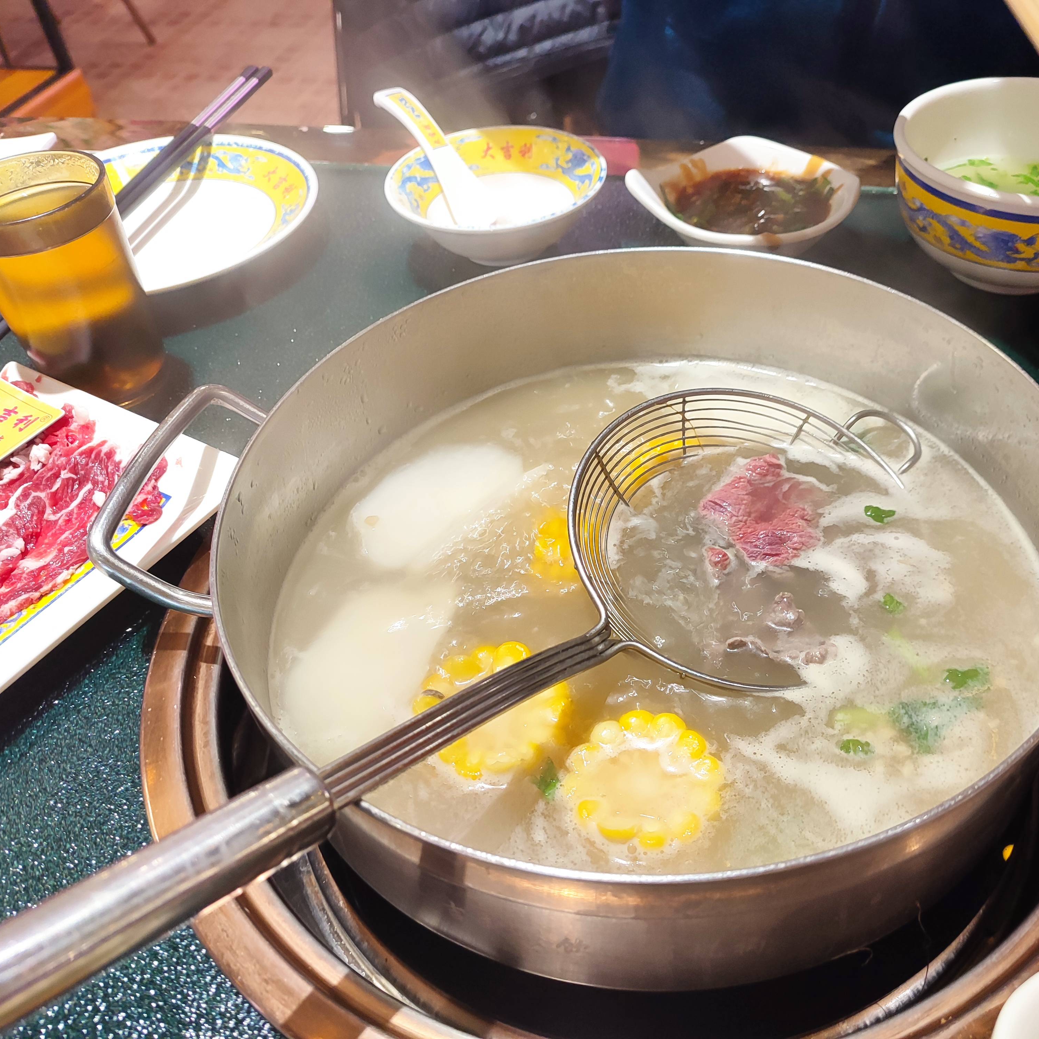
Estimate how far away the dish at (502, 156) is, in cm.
52.4
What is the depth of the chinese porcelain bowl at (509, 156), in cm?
52.4
